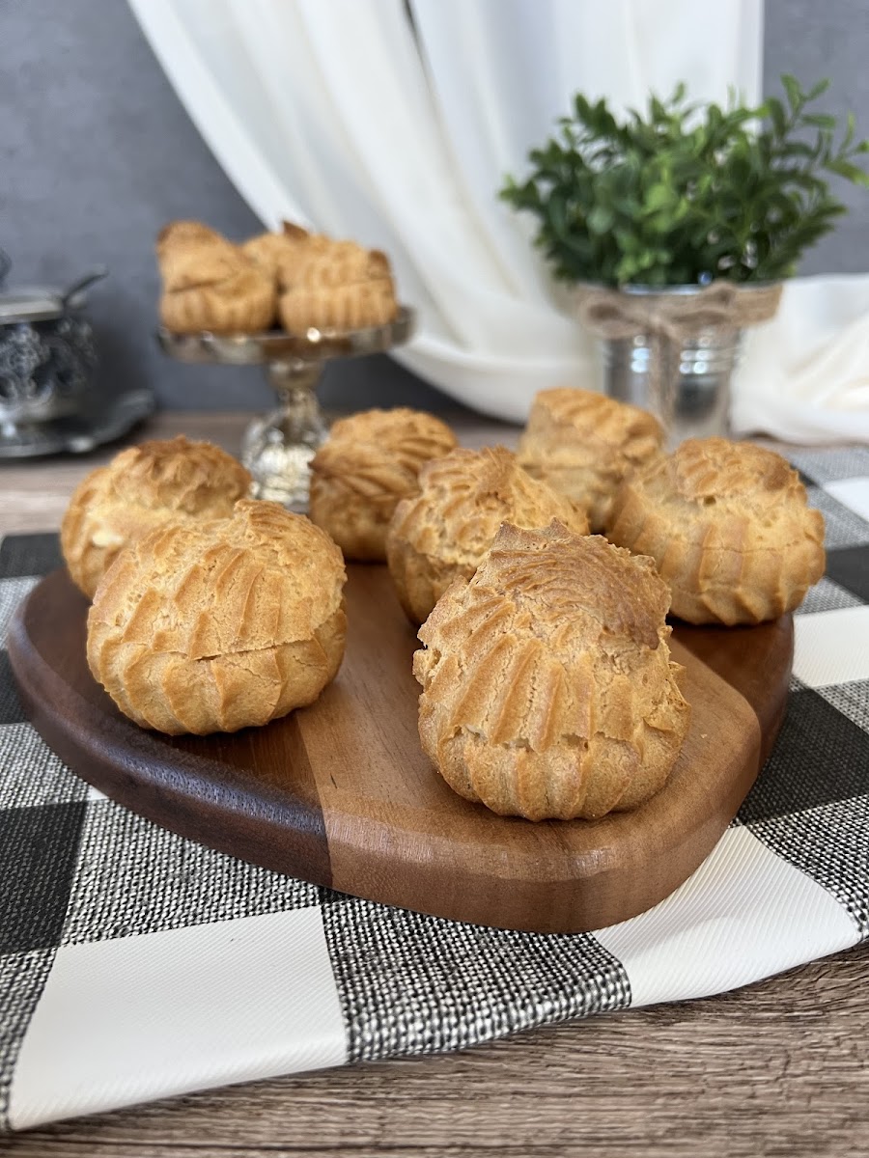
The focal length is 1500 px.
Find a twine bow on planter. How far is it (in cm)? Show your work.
Pixel: (673, 342)
Edge pixels: (603, 348), (772, 317)
Span in pixels = √((772 - 603)² + (348 - 317)²) = 172 px
True span ≈ 7.6 cm
Depth = focal length × true span / span in pixels = 1500 × 7.6 / 172 = 66.3 cm
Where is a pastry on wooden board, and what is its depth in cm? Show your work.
Pixel: (552, 678)
Edge pixels: (548, 526), (557, 817)
Span in pixels = √((557 - 548)² + (817 - 526)²) = 291 px
True span ≈ 7.4 cm
Depth = focal length × true span / span in pixels = 1500 × 7.4 / 291 = 38.1 cm
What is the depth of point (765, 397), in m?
0.72
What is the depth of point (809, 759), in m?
0.43
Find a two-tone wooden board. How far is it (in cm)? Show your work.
Pixel: (392, 791)
Edge pixels: (39, 728), (740, 803)
Span in pixels = √((740 - 39)² + (803 - 728)²) = 705 px
True span ≈ 18.7 cm
Depth = focal length × true span / span in pixels = 1500 × 18.7 / 705 = 39.8 cm
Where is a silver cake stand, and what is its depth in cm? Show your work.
Pixel: (292, 387)
Edge pixels: (253, 493), (404, 306)
Span in pixels = √((404 - 253)² + (493 - 306)²) = 240 px
True span ≈ 10.4 cm
Depth = focal length × true span / span in pixels = 1500 × 10.4 / 240 = 65.0 cm
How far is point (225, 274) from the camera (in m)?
0.60
